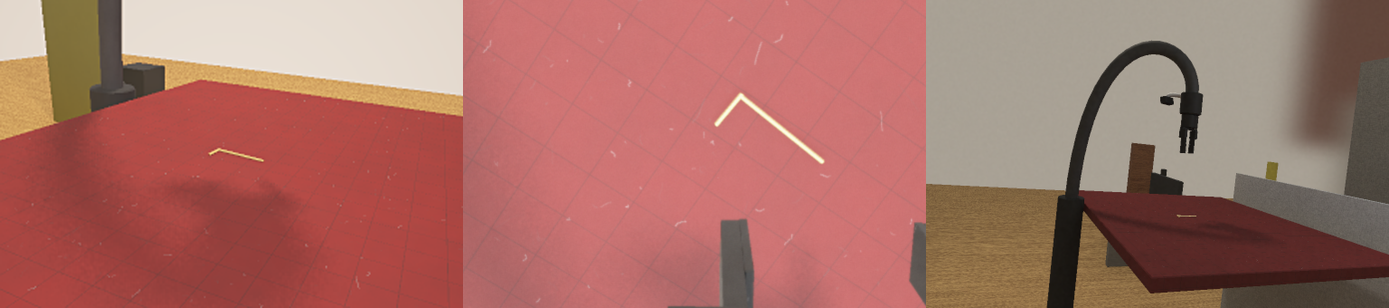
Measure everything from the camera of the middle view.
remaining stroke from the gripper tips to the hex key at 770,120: 8.3 inches
